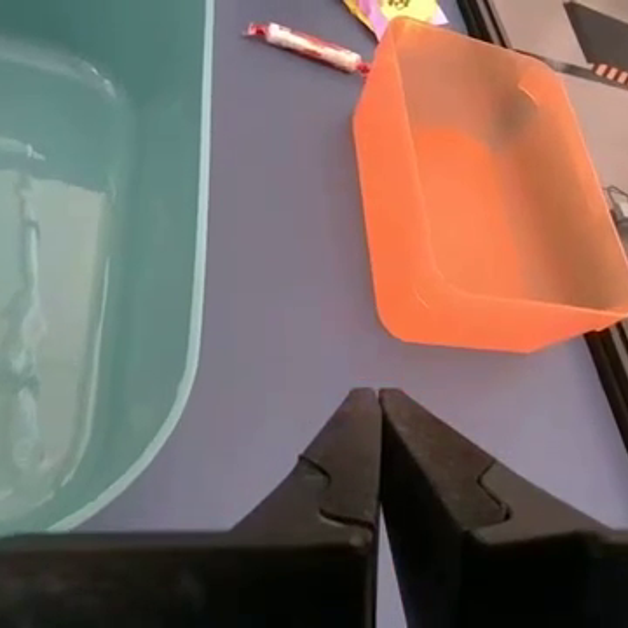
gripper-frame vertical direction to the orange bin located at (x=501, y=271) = down
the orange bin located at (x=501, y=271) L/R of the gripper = right
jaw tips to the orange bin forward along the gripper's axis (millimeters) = 247
